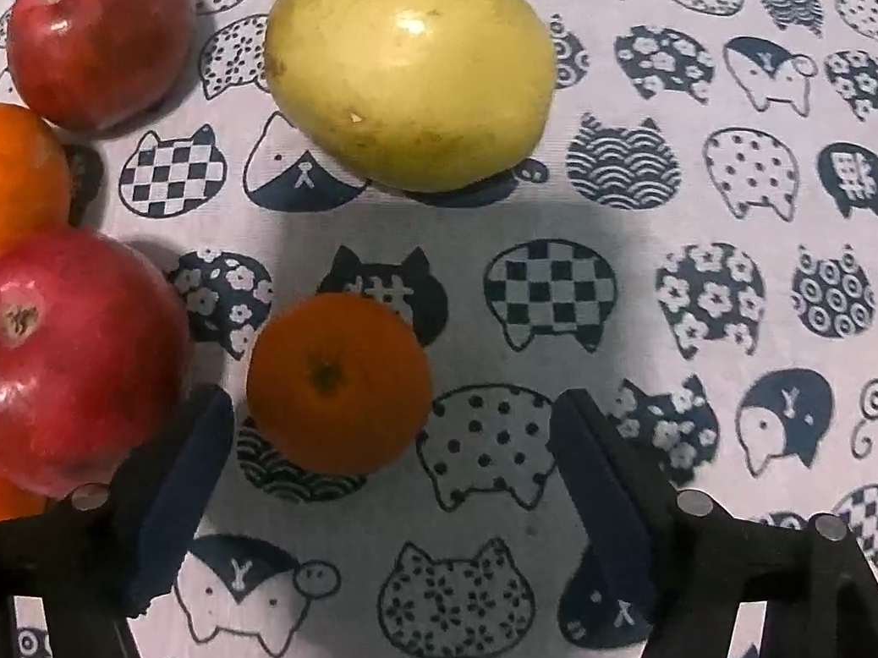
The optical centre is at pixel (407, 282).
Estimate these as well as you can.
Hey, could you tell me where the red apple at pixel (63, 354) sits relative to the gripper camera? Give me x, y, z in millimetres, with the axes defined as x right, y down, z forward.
(-69, 20, 95)

